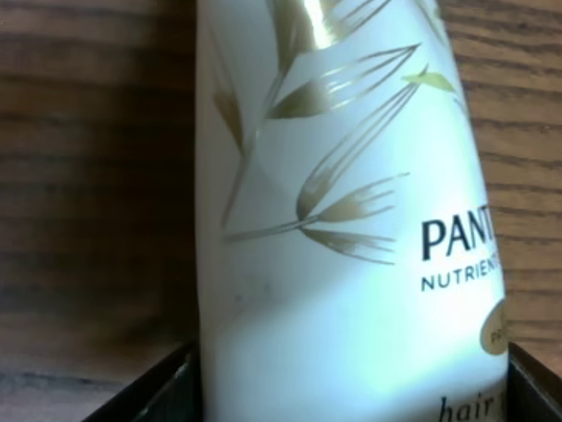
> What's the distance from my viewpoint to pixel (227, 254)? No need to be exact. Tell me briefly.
The camera sees pixel (227, 254) at a depth of 0.08 m.
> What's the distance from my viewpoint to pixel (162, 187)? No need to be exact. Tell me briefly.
The camera sees pixel (162, 187) at a depth of 0.11 m.
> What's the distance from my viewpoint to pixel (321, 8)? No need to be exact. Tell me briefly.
The camera sees pixel (321, 8) at a depth of 0.07 m.
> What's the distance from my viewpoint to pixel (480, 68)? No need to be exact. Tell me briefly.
The camera sees pixel (480, 68) at a depth of 0.13 m.
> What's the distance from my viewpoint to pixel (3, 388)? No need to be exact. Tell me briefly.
The camera sees pixel (3, 388) at a depth of 0.11 m.
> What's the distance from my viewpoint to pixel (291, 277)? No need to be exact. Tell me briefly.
The camera sees pixel (291, 277) at a depth of 0.07 m.
